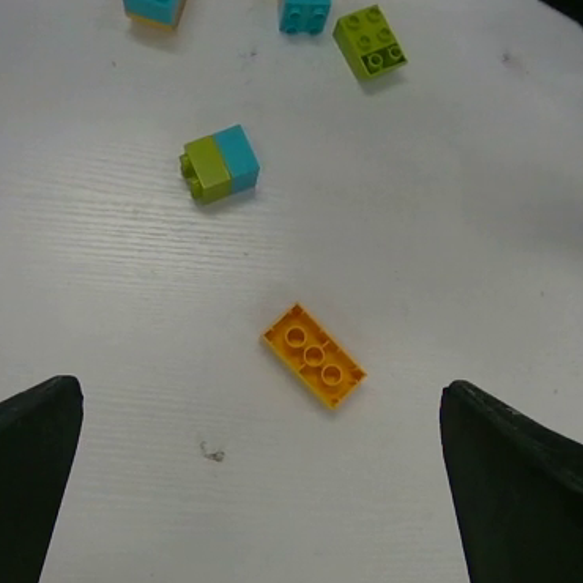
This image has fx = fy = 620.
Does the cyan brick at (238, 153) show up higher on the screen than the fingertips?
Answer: yes
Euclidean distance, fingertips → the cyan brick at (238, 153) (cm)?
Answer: approximately 26.2 cm
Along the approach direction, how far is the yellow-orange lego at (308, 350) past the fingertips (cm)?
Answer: approximately 14.8 cm
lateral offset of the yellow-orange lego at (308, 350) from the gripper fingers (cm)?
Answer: right by 2.3 cm
